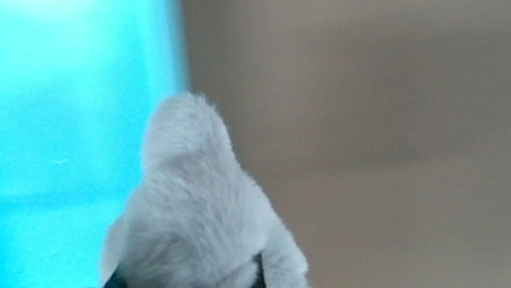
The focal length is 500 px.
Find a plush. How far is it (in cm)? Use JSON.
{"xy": [195, 225], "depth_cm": 12.7}
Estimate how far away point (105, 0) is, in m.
0.370
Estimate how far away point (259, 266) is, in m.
0.138
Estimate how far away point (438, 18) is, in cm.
35.5
